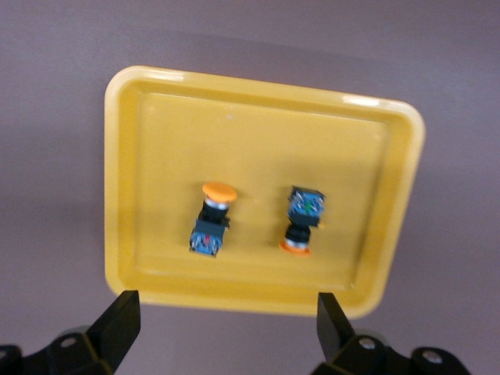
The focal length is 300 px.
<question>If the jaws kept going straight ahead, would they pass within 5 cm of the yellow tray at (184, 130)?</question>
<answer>Nope</answer>
